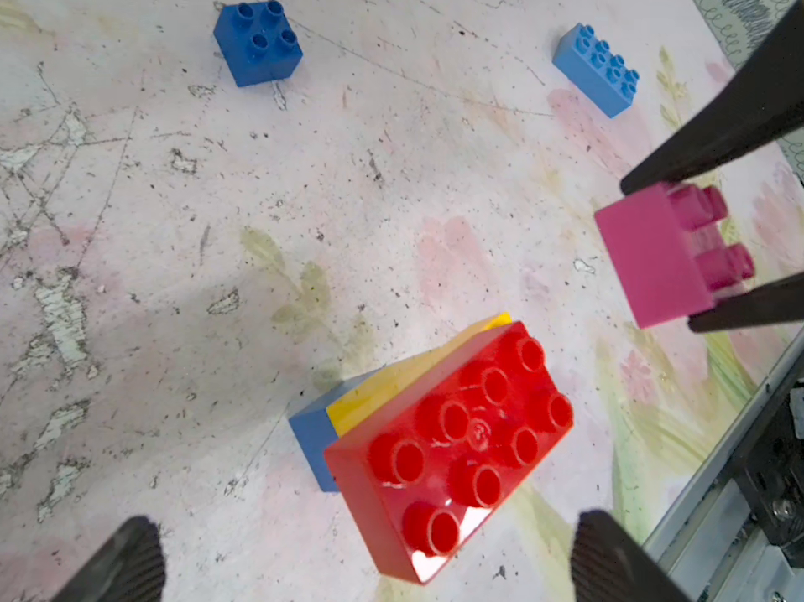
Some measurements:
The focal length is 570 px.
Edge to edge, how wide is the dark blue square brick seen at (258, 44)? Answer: about 3.4 cm
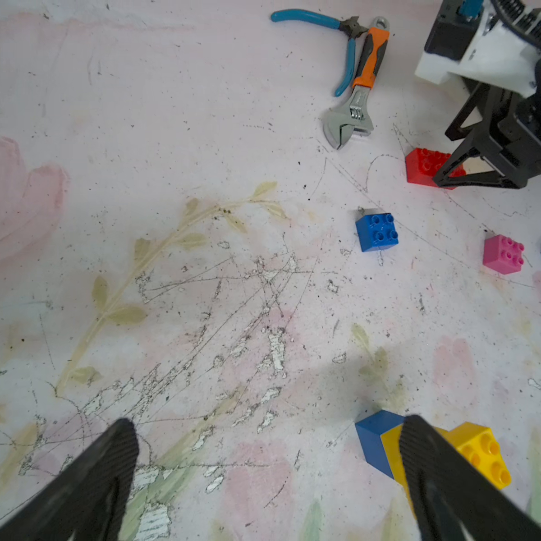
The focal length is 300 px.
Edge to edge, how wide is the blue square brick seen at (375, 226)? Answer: about 3.7 cm
